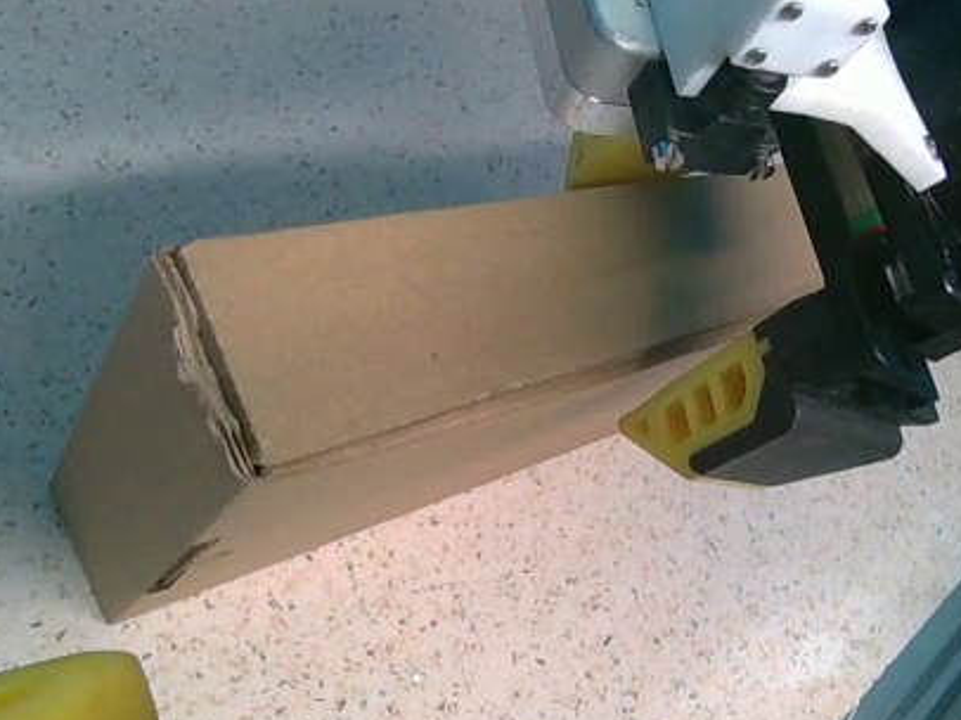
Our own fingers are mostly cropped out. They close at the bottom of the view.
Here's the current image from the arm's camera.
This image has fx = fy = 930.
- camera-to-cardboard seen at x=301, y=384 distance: 19cm
